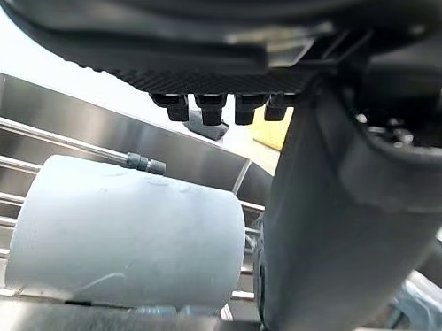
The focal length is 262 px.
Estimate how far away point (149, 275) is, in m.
0.14
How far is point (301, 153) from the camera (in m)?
0.06
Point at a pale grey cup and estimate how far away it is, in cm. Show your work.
Pixel: (129, 235)
Endpoints: (16, 223), (243, 248)
Span in the image = √((243 - 16)² + (248 - 223)²) = 228 px
Physical span ≈ 12.3 cm
Distance from the camera = focal length × physical span / span in the image = 262 × 12.3 / 228 = 14.1 cm
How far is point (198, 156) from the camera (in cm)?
43.7
